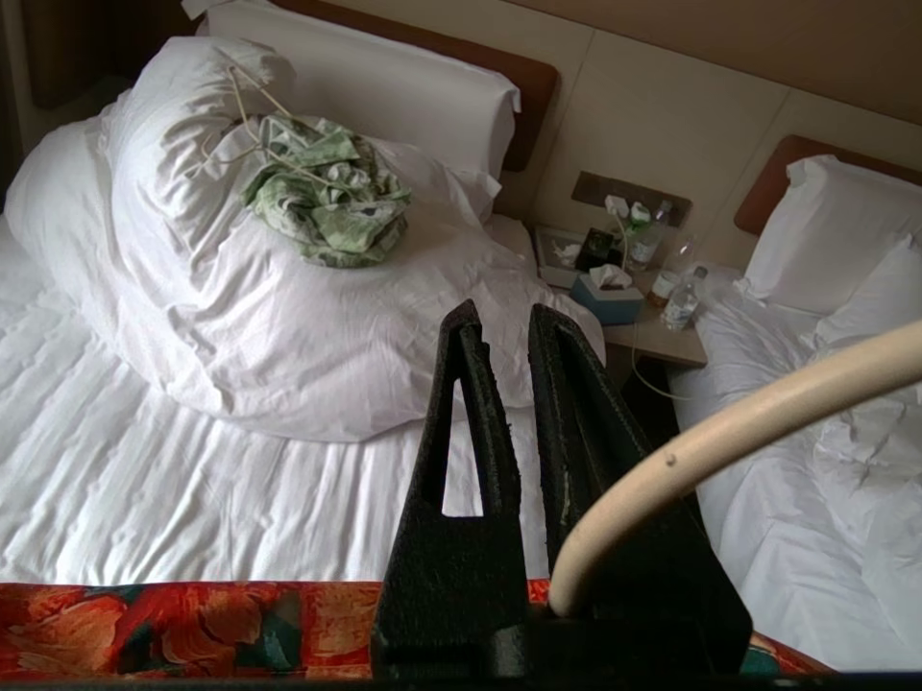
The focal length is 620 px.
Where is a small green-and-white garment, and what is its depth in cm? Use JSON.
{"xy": [341, 219], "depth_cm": 95.8}
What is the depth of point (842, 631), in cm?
104.7
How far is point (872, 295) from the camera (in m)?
1.687
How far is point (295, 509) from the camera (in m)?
0.940
